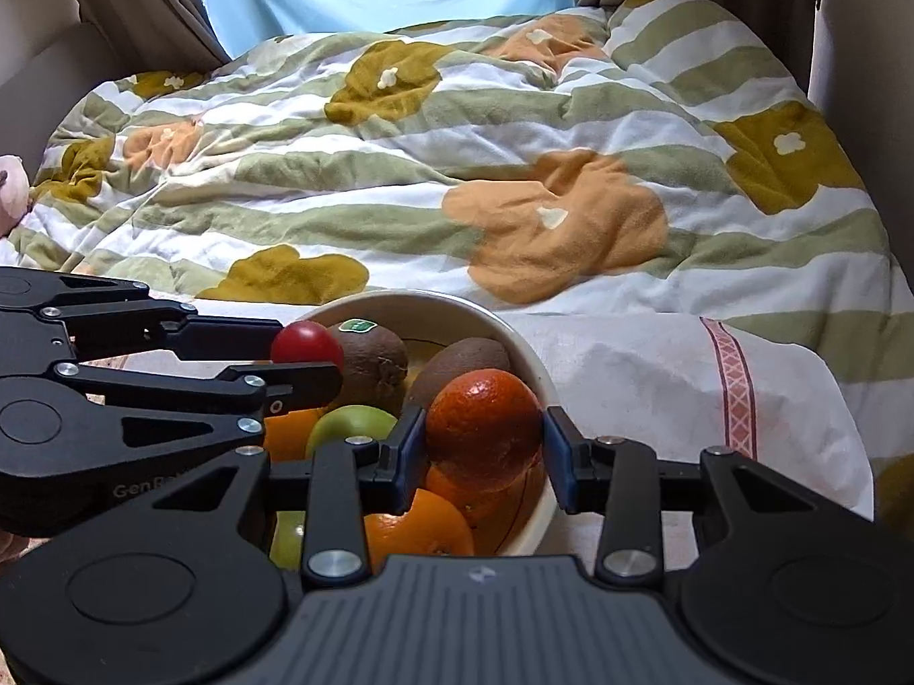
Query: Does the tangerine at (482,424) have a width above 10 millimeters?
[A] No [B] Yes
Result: [B]
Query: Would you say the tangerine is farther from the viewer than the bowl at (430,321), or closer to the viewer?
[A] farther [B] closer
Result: [B]
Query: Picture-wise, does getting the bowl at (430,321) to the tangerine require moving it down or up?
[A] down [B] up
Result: [A]
